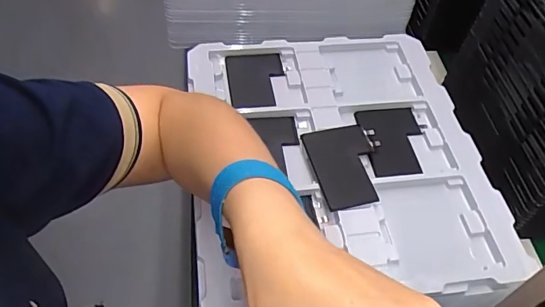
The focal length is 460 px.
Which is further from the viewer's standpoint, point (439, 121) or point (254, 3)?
point (254, 3)

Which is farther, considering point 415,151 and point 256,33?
point 256,33

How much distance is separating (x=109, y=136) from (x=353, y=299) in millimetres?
220

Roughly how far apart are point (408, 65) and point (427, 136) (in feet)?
0.340

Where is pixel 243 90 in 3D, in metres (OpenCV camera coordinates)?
(-0.035, -0.074, 0.546)

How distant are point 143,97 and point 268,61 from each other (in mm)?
200

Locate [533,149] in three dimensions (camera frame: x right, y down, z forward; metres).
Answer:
(0.248, -0.004, 0.436)

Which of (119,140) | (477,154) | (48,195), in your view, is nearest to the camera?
(48,195)

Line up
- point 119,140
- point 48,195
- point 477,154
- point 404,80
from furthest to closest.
point 404,80
point 477,154
point 119,140
point 48,195

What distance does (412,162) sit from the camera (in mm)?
465

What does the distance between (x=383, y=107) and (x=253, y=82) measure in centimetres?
15.1

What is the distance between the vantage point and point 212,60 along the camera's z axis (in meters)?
0.534

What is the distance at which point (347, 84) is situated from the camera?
0.518 m

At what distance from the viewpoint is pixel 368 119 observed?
0.499 metres

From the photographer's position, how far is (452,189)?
17.25 inches

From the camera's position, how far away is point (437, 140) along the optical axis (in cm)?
47.1

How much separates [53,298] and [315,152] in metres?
0.257

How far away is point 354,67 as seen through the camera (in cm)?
53.6

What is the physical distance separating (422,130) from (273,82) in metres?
0.172

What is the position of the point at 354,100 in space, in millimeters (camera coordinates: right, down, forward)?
(89, -57, 496)

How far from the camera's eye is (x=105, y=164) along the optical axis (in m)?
0.326

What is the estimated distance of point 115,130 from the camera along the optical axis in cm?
33.4
